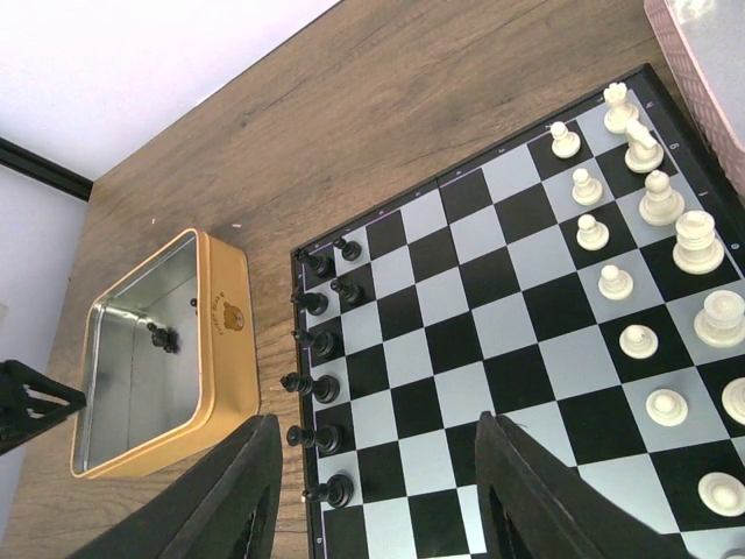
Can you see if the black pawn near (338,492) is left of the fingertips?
Yes.

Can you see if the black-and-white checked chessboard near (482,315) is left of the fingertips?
No.

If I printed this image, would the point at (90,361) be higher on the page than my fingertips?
Yes.

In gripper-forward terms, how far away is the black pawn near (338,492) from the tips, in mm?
124 millimeters.

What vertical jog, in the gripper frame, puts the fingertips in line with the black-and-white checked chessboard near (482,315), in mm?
Down: 62 millimeters.

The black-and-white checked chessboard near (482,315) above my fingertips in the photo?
Yes.

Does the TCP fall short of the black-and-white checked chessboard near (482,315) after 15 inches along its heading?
No.

